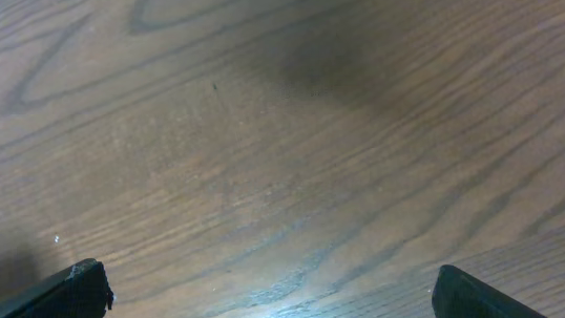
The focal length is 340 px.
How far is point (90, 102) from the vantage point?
27.9 cm

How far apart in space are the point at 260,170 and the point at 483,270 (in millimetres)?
161

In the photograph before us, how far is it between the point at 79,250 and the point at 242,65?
0.654 ft

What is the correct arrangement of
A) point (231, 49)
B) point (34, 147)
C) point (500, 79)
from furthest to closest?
point (34, 147)
point (231, 49)
point (500, 79)

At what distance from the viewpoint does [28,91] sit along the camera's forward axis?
0.950 feet

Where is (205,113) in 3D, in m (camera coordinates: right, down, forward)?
(-0.060, -0.035, 0.261)

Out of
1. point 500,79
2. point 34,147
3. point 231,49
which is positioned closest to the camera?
point 500,79

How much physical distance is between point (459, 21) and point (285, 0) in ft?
0.404

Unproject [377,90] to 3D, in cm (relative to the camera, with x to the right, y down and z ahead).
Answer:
(6.6, -4.8, 24.3)

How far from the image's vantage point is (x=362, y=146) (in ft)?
0.790

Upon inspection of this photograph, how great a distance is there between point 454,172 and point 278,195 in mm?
119

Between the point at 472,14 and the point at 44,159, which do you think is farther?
the point at 44,159

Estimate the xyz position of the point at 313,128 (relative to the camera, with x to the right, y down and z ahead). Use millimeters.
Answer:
(22, -22, 247)

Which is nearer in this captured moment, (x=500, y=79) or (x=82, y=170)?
(x=500, y=79)

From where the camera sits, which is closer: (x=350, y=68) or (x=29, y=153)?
(x=350, y=68)

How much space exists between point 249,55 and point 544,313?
0.854 feet

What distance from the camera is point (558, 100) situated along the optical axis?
0.736 ft

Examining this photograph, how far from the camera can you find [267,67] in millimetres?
257

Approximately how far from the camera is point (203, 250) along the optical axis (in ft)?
0.826

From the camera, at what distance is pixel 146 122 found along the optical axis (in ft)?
0.881

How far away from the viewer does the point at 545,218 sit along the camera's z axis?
0.219 m

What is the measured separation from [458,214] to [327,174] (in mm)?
89

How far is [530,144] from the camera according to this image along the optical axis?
0.736 feet
